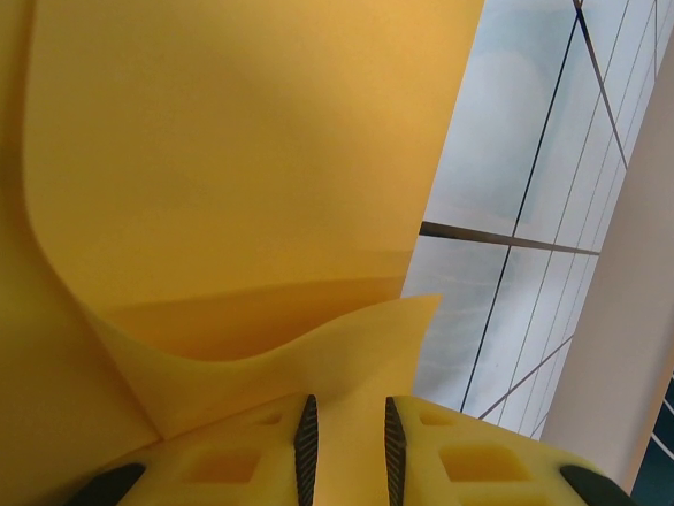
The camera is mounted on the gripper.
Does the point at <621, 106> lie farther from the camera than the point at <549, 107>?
Yes
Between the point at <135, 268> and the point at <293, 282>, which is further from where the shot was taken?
point at <293, 282>
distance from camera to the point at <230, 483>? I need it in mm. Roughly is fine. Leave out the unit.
60
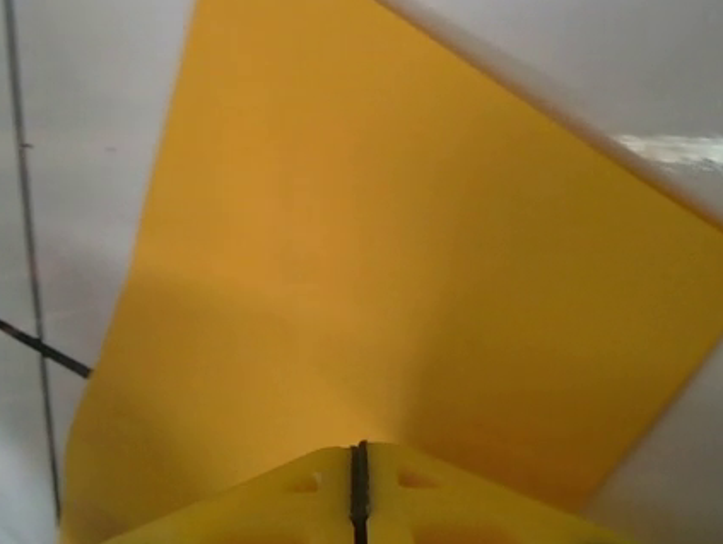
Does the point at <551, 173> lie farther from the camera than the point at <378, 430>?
No
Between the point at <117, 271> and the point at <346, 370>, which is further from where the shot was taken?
point at <117, 271>
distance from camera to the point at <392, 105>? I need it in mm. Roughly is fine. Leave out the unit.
93
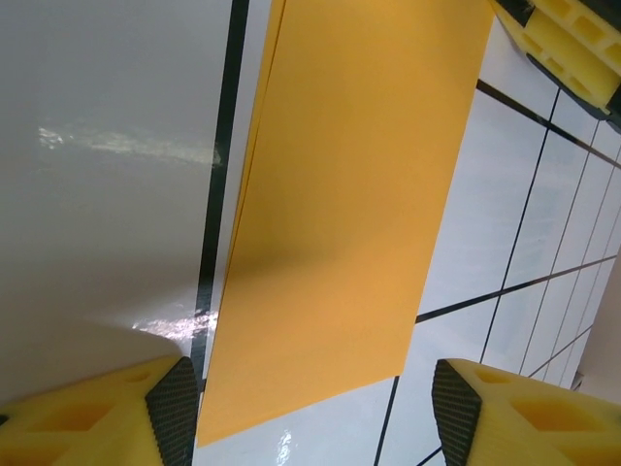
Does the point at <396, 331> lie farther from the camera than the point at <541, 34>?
Yes
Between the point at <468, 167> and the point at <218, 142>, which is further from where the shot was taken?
point at <468, 167>
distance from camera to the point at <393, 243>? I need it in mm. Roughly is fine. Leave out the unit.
140
